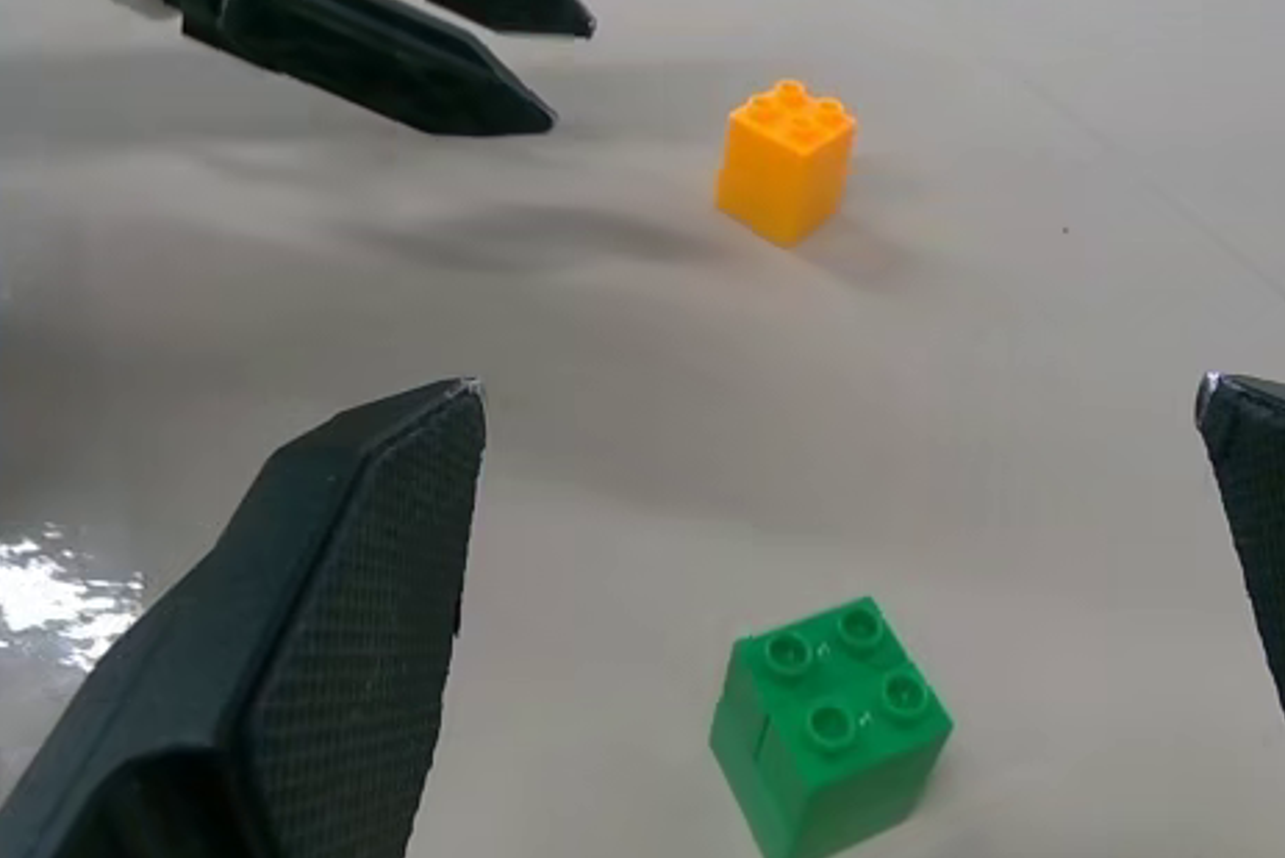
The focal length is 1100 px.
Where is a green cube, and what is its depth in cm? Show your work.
Position in the image: (828, 734)
Edges: (780, 627), (877, 830)
Span in pixels = sqrt((877 - 780)^2 + (830 - 627)^2) = 225 px
Real span: about 4.2 cm
Depth = focal length * real span / span in pixels = 1100 * 4.2 / 225 = 20.5 cm
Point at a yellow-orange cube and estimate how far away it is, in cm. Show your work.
Position in the image: (786, 162)
Edges: (771, 240), (799, 82)
Span in pixels = sqrt((799 - 771)^2 + (240 - 82)^2) = 160 px
Real span: about 5.1 cm
Depth = focal length * real span / span in pixels = 1100 * 5.1 / 160 = 35.1 cm
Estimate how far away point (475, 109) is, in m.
0.28
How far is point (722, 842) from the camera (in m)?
0.20
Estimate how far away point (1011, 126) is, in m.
0.43
